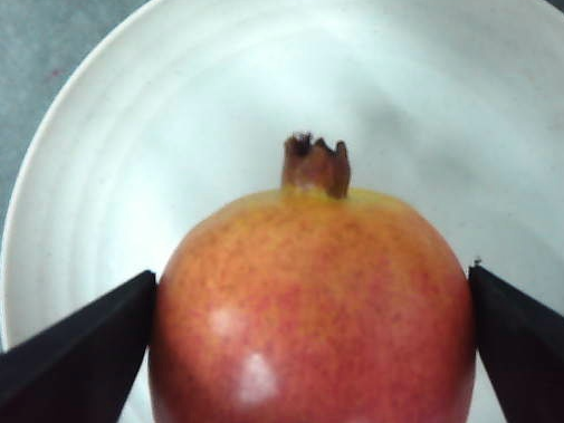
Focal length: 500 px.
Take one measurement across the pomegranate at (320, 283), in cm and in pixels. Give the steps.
True span ~ 6.8 cm
Endpoints: (160, 283), (467, 283)
Apparent span = 467 - 160 = 307 px
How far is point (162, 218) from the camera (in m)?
0.17
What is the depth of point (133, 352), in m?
0.11
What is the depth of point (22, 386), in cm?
7.5
